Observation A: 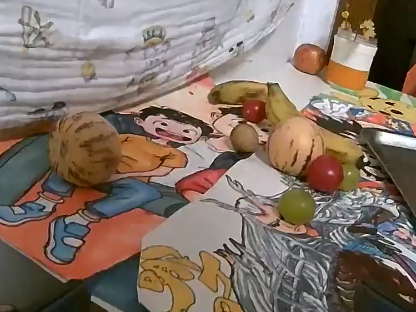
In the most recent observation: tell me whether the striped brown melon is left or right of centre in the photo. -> right
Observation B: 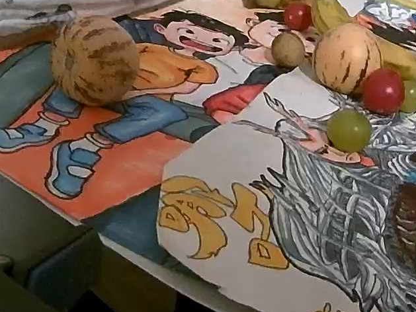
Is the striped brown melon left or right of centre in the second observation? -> left
